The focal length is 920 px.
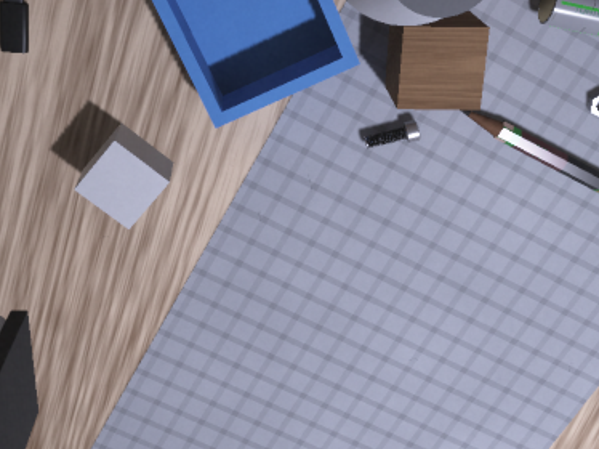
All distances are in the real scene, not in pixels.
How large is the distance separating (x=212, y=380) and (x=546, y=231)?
0.17 meters

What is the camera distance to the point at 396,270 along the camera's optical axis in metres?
0.43

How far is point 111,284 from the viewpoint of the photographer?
425 mm

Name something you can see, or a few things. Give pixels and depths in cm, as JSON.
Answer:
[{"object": "cube", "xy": [438, 63], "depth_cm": 35.7}, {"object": "bolt", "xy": [396, 135], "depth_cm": 39.6}, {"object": "plug", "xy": [13, 20], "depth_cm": 36.7}]

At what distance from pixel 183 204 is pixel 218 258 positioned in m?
0.03

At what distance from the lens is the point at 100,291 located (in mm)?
426

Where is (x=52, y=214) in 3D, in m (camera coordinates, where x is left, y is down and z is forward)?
(0.112, -0.005, 0.408)

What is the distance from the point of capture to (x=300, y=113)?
39.6 centimetres

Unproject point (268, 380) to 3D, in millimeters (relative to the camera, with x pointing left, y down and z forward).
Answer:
(15, 76, 450)

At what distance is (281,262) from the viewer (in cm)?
42.4

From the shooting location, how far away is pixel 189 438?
0.46 metres

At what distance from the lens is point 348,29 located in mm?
382

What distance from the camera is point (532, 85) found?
39.7cm

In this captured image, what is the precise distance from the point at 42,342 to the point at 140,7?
0.555 ft
